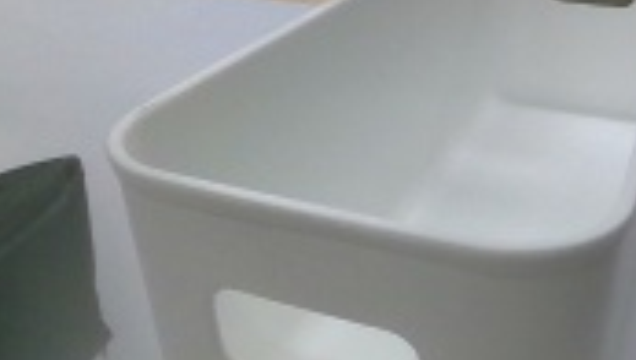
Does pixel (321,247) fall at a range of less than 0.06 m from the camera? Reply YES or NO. NO
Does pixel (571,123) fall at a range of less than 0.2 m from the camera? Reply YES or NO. NO
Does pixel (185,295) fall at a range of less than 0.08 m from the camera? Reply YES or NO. NO
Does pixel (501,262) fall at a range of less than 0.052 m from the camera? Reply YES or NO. NO
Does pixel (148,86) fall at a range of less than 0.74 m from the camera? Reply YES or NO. YES
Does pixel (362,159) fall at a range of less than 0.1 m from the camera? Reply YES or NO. NO
